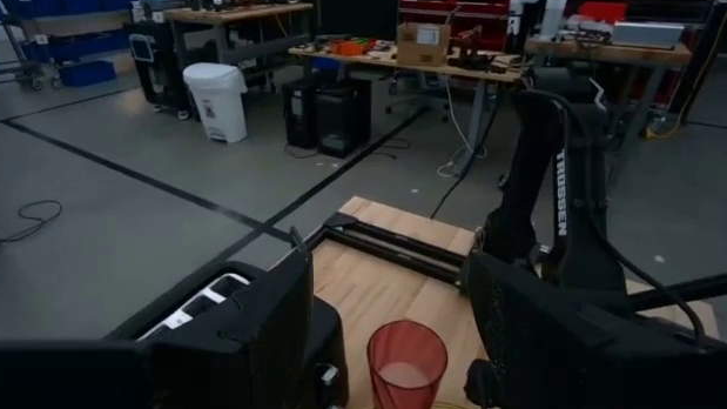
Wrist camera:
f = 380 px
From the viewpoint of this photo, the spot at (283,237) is 2.184 meters away.
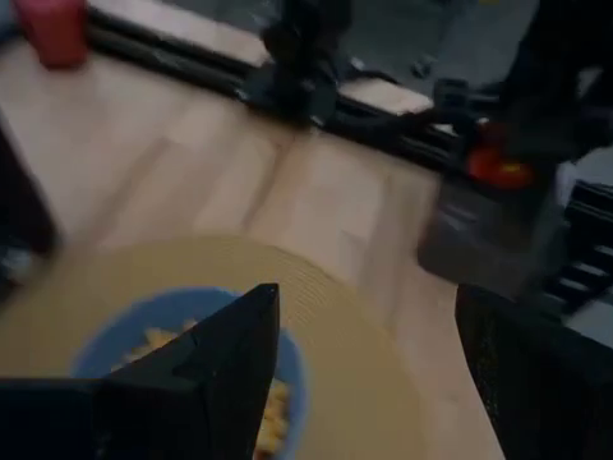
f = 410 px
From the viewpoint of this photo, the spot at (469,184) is 0.552 meters away.
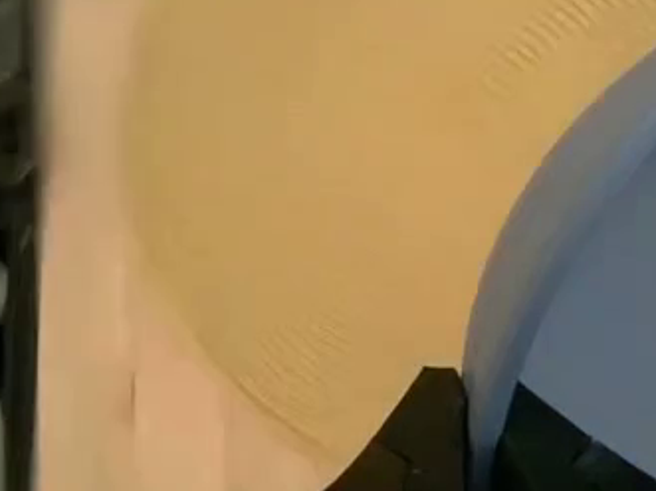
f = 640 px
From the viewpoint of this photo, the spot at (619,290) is 0.110 meters away.
